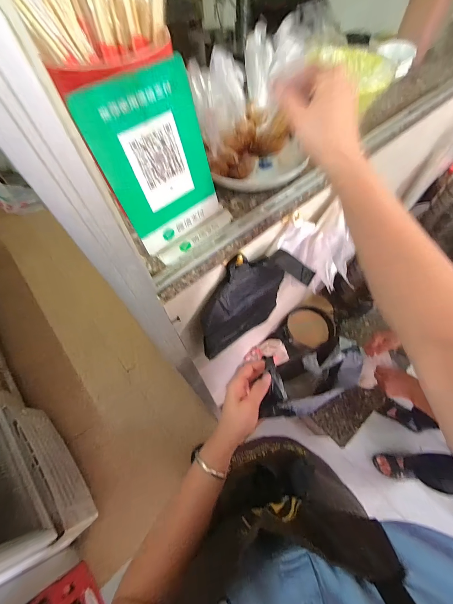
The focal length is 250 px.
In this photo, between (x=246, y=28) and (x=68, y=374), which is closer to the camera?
(x=68, y=374)

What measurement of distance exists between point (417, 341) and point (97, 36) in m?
0.42

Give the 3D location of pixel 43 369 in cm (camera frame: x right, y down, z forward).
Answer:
(-108.9, 39.9, 150.3)

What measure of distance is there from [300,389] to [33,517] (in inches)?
42.61

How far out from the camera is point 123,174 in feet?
0.80

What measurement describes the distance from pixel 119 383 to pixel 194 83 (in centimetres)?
151.6

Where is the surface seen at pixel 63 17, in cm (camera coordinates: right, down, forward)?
(-12.8, -22.2, 19.8)

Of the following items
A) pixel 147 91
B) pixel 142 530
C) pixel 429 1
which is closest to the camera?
pixel 147 91

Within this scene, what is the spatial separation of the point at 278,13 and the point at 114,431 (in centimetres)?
267.3

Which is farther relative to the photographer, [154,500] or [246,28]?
[246,28]

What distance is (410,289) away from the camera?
9.99 inches

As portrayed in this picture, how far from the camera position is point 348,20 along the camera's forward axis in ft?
5.36

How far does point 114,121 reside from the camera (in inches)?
8.64

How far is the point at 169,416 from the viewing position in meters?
1.58

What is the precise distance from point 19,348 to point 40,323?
0.19 metres

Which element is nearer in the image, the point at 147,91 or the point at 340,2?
the point at 147,91

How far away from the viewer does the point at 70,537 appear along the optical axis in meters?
1.01

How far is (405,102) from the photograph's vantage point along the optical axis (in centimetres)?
47.6

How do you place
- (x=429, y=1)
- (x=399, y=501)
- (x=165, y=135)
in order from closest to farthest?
(x=165, y=135) < (x=429, y=1) < (x=399, y=501)

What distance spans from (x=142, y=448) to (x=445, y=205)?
1.83 m

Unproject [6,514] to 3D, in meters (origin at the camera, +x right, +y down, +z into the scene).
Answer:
(-0.732, 0.707, 0.841)

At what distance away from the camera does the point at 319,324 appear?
100.4 centimetres

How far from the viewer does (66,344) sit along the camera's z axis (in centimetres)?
153.6
